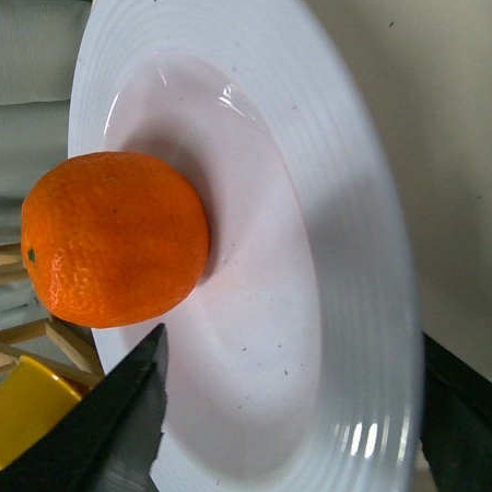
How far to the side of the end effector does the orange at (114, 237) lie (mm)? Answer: 50 left
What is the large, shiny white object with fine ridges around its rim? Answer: It is a white plate.
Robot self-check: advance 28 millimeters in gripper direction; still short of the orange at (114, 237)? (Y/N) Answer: Y
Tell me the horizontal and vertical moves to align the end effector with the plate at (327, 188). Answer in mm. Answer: 11 right and 32 up
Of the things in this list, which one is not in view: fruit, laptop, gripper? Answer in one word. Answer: Laptop
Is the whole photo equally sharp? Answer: No, the black gripper fingers near the camera look blurry, while the middle of the photo is clearer.
